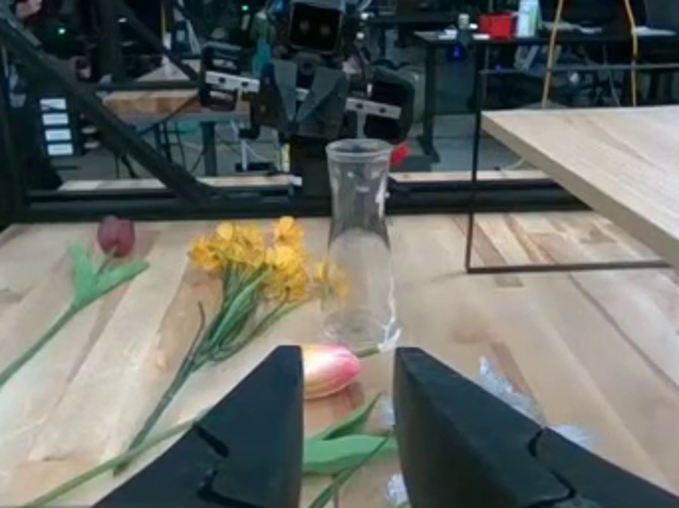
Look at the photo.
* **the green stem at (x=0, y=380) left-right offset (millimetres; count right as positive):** -221
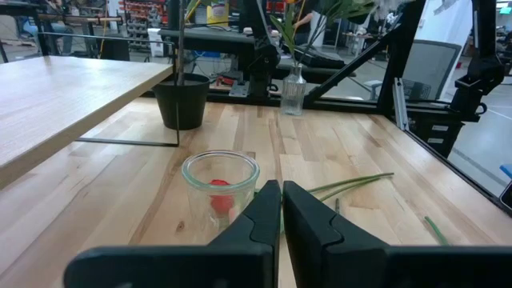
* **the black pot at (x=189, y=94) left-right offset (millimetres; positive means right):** -146
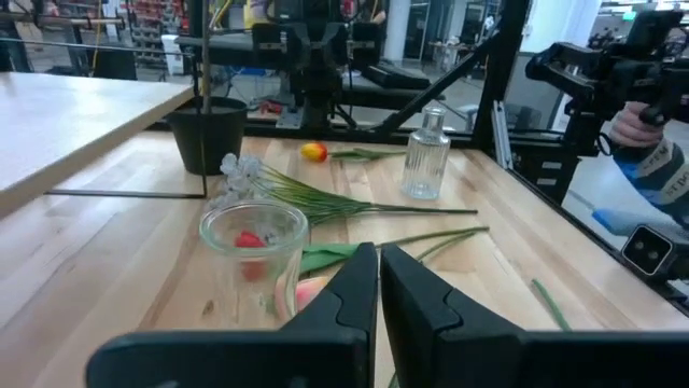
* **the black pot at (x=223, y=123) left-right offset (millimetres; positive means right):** -188
